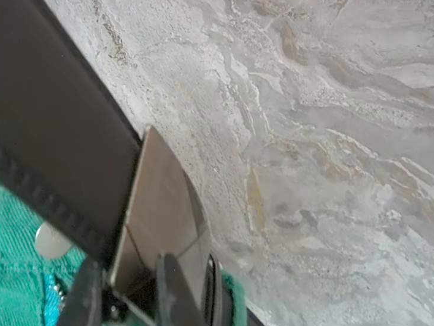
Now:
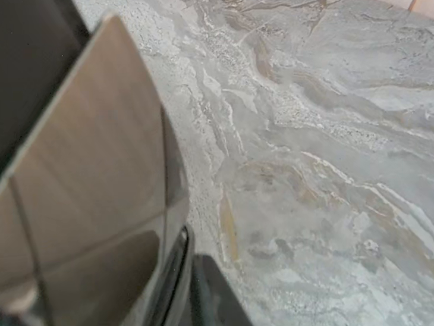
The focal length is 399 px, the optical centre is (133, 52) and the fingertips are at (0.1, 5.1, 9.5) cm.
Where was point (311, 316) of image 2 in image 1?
[334, 279]
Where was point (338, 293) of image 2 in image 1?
[360, 259]
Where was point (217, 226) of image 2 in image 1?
[245, 199]
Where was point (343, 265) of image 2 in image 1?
[366, 233]
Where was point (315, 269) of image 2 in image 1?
[339, 237]
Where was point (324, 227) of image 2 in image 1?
[348, 199]
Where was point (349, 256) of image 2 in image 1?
[372, 225]
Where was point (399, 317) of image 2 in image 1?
[420, 281]
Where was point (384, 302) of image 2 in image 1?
[406, 267]
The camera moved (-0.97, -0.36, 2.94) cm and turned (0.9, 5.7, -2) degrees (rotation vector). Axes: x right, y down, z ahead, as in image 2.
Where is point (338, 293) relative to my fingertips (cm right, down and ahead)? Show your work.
Match in image 1: (360, 259)
Lens distortion: small
Corrected for the turn = (360, 259) rotated by (-0.9, -5.7, 2) degrees = (305, 264)
Shift in x = 305 - 338 = -33 px
Pixels from centre = 305 - 133 = 172 px
Depth = (focal length * move right - pixels from centre * move ahead) / shift = (399 * (-0.97) - 172 * 2.94) / (-33) = (-387.03 - 505.68) / (-33) = -892.71 / (-33) = 27.1 cm
Right of the camera ~ 14.0 cm
Down from the camera ~ 15.3 cm
From the fingertips = (right, down, depth) - fingertips = (14.0, 15.3, 27.1) - (0.1, 5.1, 9.5) = (13.9, 10.2, 17.6) cm
Between the fingers? no
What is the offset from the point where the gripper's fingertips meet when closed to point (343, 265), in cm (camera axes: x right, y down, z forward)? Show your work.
Match in image 1: (366, 233)
Lens distortion: small
Corrected for the turn = (366, 233) rotated by (-0.9, -5.7, 2) degrees = (311, 238)
Shift in x = 311 - 343 = -32 px
Pixels from centre = 311 - 133 = 178 px
Depth = (focal length * move right - pixels from centre * move ahead) / shift = (399 * (-0.97) - 178 * 2.94) / (-32) = (-387.03 - 523.32) / (-32) = -910.35 / (-32) = 28.4 cm
Right of the camera ~ 15.0 cm
Down from the camera ~ 14.1 cm
From the fingertips = (right, down, depth) - fingertips = (15.0, 14.1, 28.4) - (0.1, 5.1, 9.5) = (14.9, 9.0, 18.9) cm
Between the fingers? no
